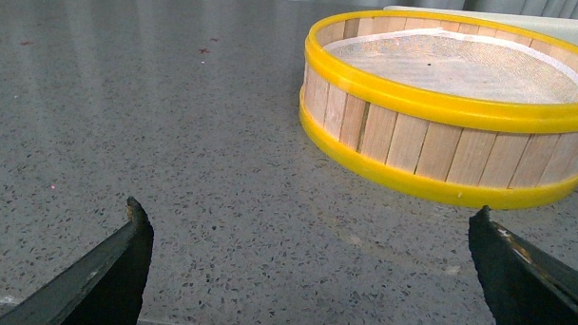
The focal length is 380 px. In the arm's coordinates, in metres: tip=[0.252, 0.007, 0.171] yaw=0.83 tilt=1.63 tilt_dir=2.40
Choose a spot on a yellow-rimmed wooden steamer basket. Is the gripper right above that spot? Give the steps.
Yellow-rimmed wooden steamer basket: at (494, 146)
Spot straight below the gripper: below the image
Error right in the image ≈ 0.113 m
Error up in the image ≈ 0.100 m
Image right, in the arm's axes = (cos(yaw), sin(yaw)) = (cos(0.83), sin(0.83)) = (0.675, 0.738)
Image up, in the arm's axes = (-sin(yaw), cos(yaw)) = (-0.738, 0.675)
Move = error right × image right + error up × image up = 0.113 × (0.675, 0.738) + 0.100 × (-0.738, 0.675) = (0.002, 0.151) m
Goal = tip + move = (0.252, 0.007) + (0.002, 0.151) = (0.254, 0.158) m
Distance to move = √(0.002² + 0.151²) = 0.151 m
Lined up (within 0.02 m)? 0.151 ≥ 0.02, so no
